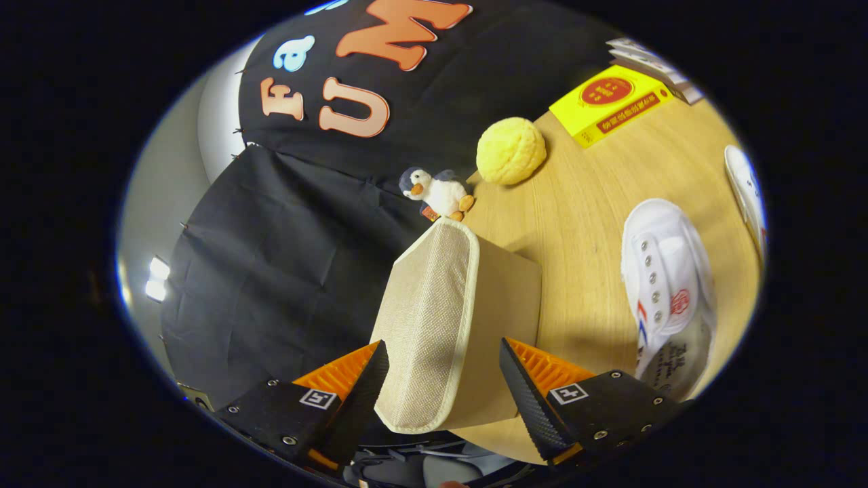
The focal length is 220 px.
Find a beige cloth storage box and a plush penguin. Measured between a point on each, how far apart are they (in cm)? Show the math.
Beige cloth storage box: at (462, 289), depth ≈ 21.6 cm
Plush penguin: at (438, 188), depth ≈ 60.8 cm
Offset in the image plane ≈ 25.1 cm
Depth offset = 60.8 - 21.6 = 39.2 cm
Straight-line distance = √(offset in the image plane² + depth offset²) = √(25.1² + 39.2²) = 46.5 cm
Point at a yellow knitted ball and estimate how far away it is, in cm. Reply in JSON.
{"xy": [510, 148], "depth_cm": 36.5}
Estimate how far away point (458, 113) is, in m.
0.60
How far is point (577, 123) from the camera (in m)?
0.28
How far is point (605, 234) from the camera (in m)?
0.23
